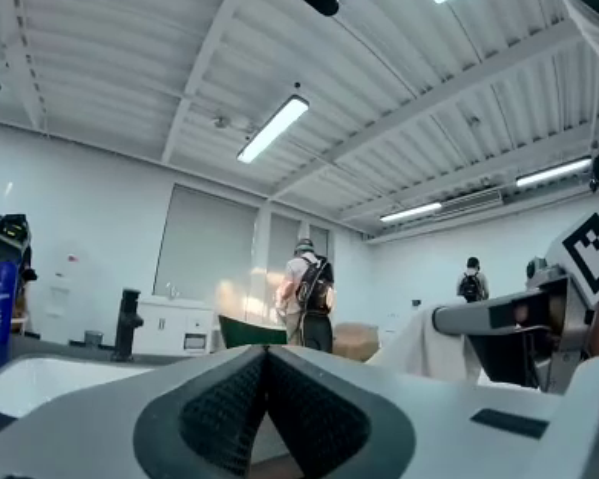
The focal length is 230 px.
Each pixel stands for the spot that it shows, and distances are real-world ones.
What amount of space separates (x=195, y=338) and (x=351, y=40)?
364.8 centimetres

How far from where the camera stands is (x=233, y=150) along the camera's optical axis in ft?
10.375

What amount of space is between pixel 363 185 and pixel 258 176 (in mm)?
1909

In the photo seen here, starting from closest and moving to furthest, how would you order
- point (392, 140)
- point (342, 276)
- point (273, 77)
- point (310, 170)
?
point (273, 77) → point (392, 140) → point (310, 170) → point (342, 276)

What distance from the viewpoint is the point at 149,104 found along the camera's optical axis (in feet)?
7.027

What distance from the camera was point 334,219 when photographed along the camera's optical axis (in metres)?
5.143

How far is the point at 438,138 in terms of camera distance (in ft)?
9.024

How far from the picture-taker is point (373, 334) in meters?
3.398

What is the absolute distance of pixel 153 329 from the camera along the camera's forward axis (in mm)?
2344

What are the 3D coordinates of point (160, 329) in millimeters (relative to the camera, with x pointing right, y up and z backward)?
(-1667, -1127, -2390)

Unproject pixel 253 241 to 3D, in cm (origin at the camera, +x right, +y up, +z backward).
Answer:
(-84.3, -3.0, -417.8)

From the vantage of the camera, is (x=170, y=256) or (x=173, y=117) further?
(x=170, y=256)

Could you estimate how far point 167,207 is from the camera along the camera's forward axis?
3.217 meters

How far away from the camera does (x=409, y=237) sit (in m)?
5.387

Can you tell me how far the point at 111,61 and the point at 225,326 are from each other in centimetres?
348.3

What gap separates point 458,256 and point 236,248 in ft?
14.649

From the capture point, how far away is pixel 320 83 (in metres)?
2.057

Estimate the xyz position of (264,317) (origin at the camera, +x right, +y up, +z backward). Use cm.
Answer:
(-61.4, -142.0, -401.0)

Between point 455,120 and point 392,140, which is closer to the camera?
point 455,120

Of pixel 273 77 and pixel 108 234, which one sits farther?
pixel 108 234

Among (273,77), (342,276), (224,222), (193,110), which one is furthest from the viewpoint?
(342,276)

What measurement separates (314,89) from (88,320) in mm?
4026

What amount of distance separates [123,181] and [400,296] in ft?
19.817
